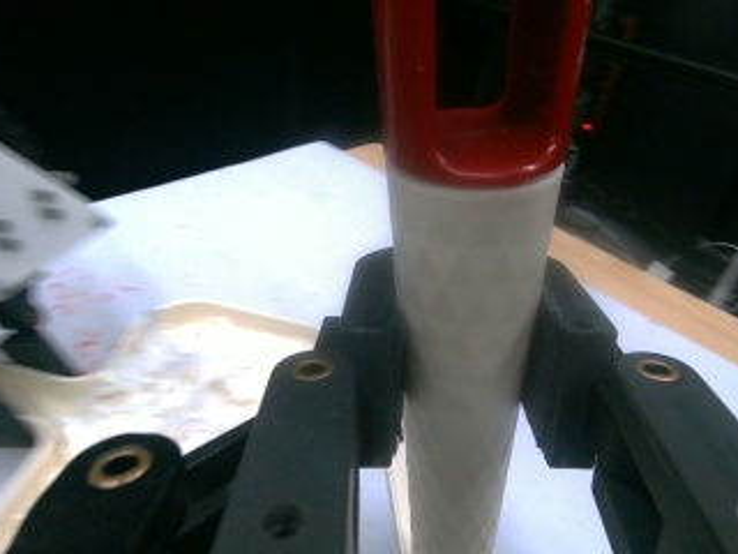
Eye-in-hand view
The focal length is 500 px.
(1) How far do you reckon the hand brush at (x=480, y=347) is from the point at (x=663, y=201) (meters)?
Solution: Around 1.855 m.
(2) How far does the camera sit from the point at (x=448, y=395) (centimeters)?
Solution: It's about 8.6 cm away.
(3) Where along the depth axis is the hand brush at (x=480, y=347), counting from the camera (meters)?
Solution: 0.079 m or so.
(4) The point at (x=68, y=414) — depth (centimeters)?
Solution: 26.6 cm.
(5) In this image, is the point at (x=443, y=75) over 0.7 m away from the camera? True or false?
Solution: True.
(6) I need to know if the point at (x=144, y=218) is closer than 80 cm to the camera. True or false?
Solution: True.
